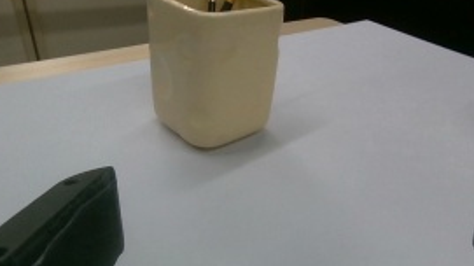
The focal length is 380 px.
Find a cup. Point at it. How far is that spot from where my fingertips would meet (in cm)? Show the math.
Where the fingertips would meet: at (293, 180), depth ≈ 11.4 cm
Cup: at (212, 48), depth ≈ 25.3 cm
Forward = object depth - fingertip depth = 25.3 - 11.4 = 13.9 cm
Right of the fingertips ≈ -4.2 cm
Down from the fingertips ≈ -7.9 cm
Total distance = √(forward² + right² + down²) = √(13.9² + (-4.2)² + (-7.9)²) = 16.5 cm
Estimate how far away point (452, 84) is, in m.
0.483
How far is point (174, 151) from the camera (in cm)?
30.4
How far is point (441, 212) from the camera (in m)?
0.277
